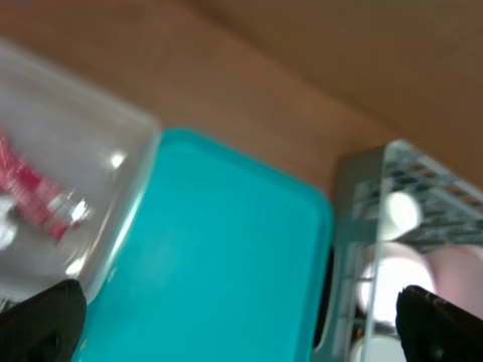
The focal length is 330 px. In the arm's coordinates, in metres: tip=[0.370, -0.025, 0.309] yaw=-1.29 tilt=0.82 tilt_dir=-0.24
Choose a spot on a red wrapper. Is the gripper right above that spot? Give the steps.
Red wrapper: at (50, 210)
Spot straight below the gripper: (107, 267)
Error right in the image ≈ -0.062 m
Error up in the image ≈ 0.055 m
Image right, in the arm's axes = (cos(yaw), sin(yaw)) = (cos(-1.29), sin(-1.29)) = (0.277, -0.961)
Image up, in the arm's axes = (-sin(yaw), cos(yaw)) = (0.961, 0.277)
Move = error right · image right + error up · image up = -0.062 · (0.277, -0.961) + 0.055 · (0.961, 0.277) = (0.036, 0.075) m
Goal = tip + move = (0.370, -0.025) + (0.036, 0.075) = (0.406, 0.050) m
Length of the move = √(0.036² + 0.075²) = 0.083 m
Lined up (within 0.02 m)? 0.083 ≥ 0.02, so no
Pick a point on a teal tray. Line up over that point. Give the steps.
Teal tray: at (208, 297)
Spot straight below the gripper: (107, 267)
Error right in the image ≈ 0.124 m
Error up in the image ≈ -0.035 m
Image right, in the arm's axes = (cos(yaw), sin(yaw)) = (cos(-1.29), sin(-1.29)) = (0.277, -0.961)
Image up, in the arm's axes = (-sin(yaw), cos(yaw)) = (0.961, 0.277)
Move = error right · image right + error up · image up = 0.124 · (0.277, -0.961) + (-0.035) · (0.961, 0.277) = (0.001, -0.129) m
Goal = tip + move = (0.370, -0.025) + (0.001, -0.129) = (0.371, -0.154) m
Length of the move = √(0.001² + (-0.129)²) = 0.129 m
Lined up before moving (within 0.02 m)? 0.129 ≥ 0.02, so no
